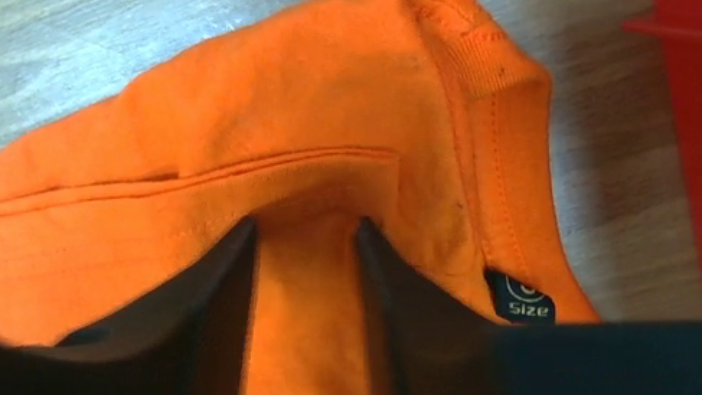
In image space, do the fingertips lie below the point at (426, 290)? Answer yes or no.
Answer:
No
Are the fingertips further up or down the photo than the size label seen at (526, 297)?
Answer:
Up
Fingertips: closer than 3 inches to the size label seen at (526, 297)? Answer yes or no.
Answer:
Yes
